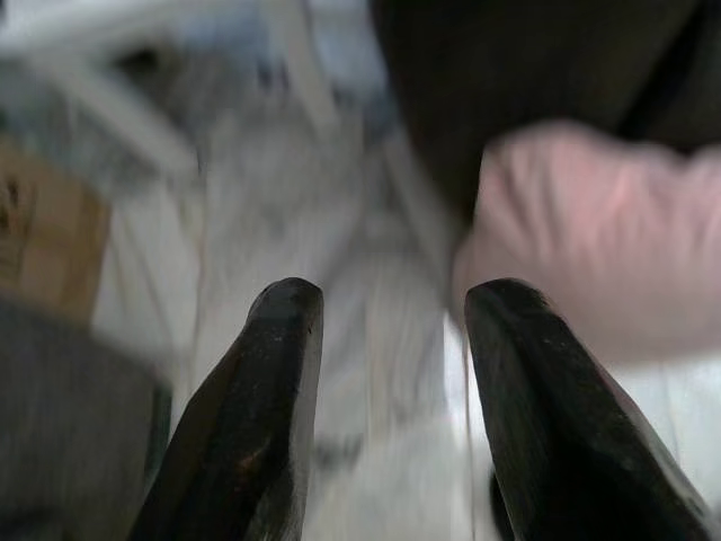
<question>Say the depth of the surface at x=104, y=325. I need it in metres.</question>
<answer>0.79 m</answer>
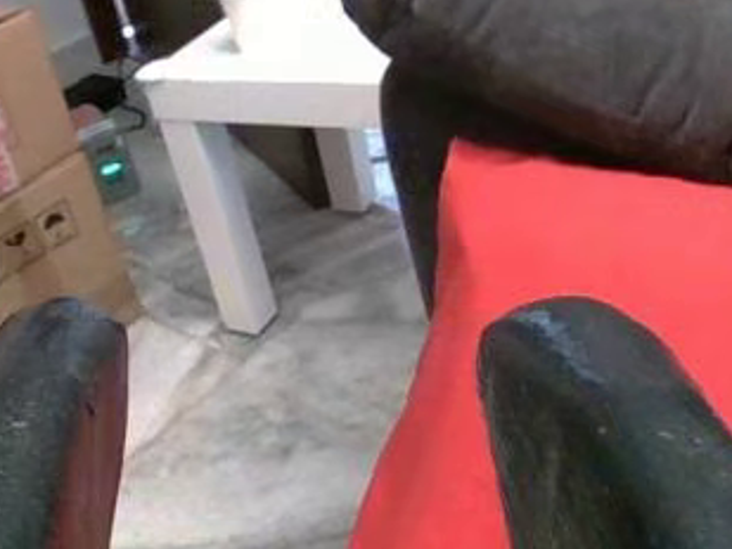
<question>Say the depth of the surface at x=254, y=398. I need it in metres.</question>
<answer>1.03 m</answer>
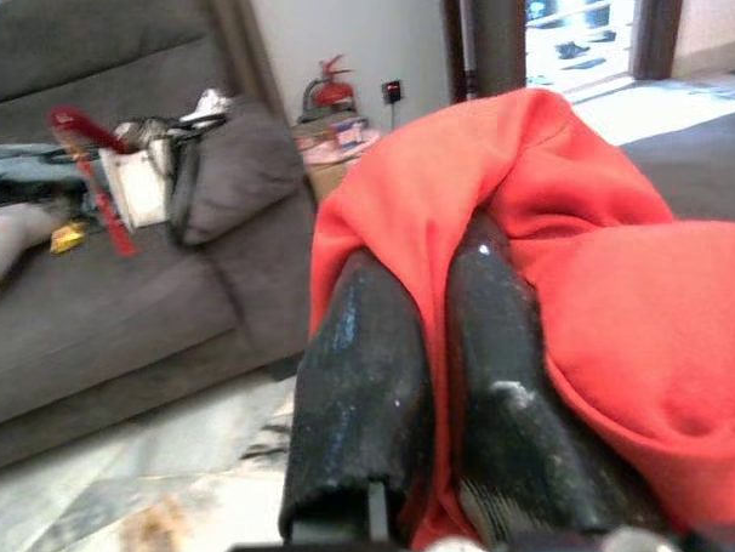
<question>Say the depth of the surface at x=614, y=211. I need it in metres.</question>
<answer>0.09 m</answer>
